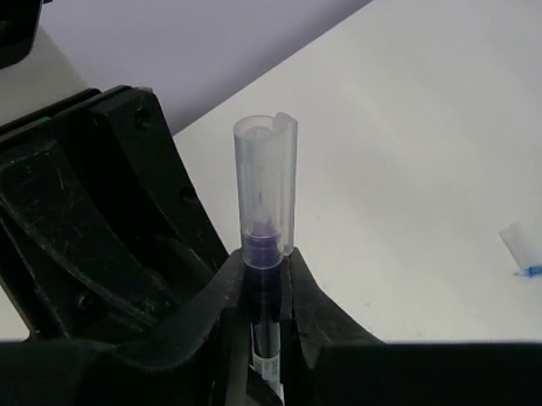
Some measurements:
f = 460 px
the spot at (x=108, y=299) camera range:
14.9 cm
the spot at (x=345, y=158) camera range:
53.5 cm
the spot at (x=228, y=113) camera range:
66.0 cm
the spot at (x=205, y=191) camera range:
60.7 cm
